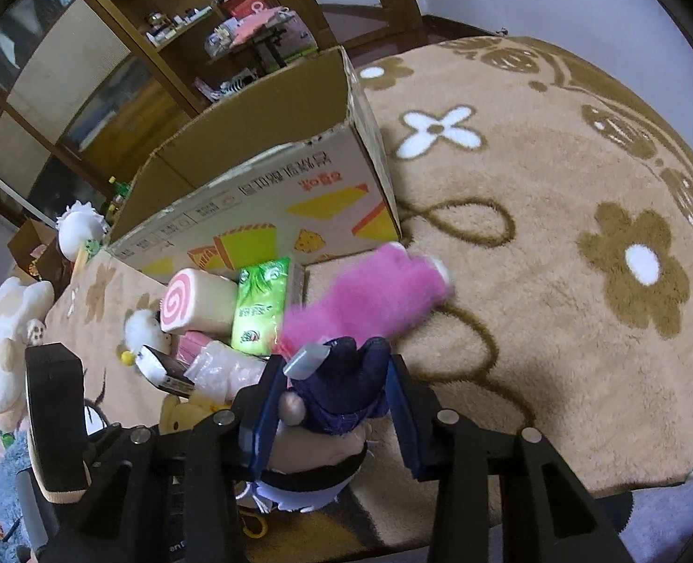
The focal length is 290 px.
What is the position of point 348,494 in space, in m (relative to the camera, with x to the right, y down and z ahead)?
(0.002, 0.140, 0.153)

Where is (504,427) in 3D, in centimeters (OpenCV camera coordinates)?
(9.6, 8.7, 13.9)

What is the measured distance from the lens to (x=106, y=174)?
109.0 cm

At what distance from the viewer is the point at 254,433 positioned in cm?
6.7

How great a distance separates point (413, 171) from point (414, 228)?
0.06m

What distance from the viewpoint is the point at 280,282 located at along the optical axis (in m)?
0.20

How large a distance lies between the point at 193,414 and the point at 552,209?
0.29m

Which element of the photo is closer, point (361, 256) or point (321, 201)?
point (321, 201)

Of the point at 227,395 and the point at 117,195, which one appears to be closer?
the point at 227,395

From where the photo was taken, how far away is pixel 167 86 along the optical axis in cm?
86.2

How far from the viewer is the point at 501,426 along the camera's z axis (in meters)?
0.14

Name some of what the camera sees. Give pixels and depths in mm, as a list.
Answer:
- open cardboard box [267,203]: 166 mm
- lilac doll [342,390]: 105 mm

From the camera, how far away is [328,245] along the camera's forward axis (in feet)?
0.70

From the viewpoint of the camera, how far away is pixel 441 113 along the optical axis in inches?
9.97

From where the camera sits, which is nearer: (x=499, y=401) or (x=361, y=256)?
(x=499, y=401)

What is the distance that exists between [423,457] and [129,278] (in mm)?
477

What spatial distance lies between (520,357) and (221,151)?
333 millimetres

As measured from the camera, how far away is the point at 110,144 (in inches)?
39.05
